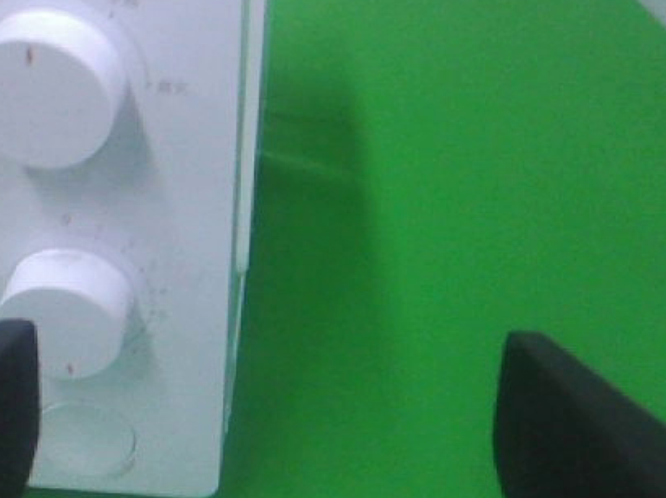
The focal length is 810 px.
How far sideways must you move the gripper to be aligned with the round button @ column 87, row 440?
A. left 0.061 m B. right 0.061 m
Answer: A
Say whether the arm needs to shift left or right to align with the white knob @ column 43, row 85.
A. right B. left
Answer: B
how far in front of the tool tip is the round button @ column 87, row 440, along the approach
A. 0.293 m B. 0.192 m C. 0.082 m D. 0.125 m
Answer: D
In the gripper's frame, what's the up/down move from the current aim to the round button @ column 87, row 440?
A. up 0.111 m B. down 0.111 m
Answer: B
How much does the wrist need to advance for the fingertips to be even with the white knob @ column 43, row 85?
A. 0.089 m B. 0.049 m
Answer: A
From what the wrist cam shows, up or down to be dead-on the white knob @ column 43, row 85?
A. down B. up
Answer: B
